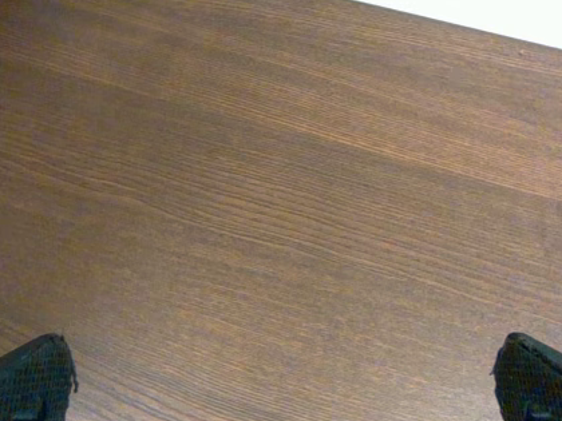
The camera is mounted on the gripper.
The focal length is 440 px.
distance from camera to the surface at (523, 213)? 37.3 cm.
Depth estimate for the surface at (526, 194), please. 37.7 cm.
distance camera the surface at (431, 209) 37.7 cm.
